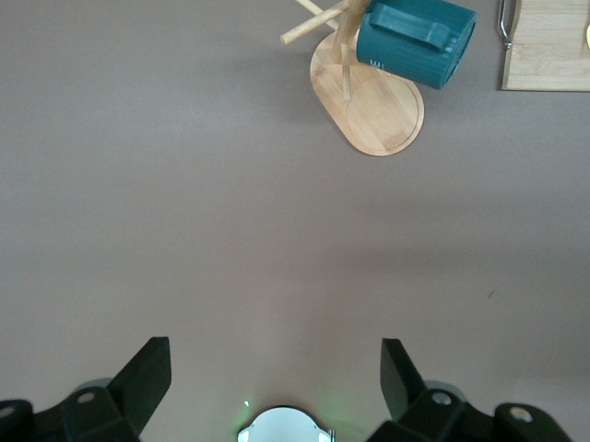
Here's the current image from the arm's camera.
Taken left-right from the claw, the curved handle at x=390, y=18 is located 96 mm to the right.
Along where the gripper points, the separation between its tips and the curved handle at x=390, y=18 is 187 mm.
In the end effector frame, the vertical misalignment between the approach axis and the curved handle at x=390, y=18 is 239 mm up.
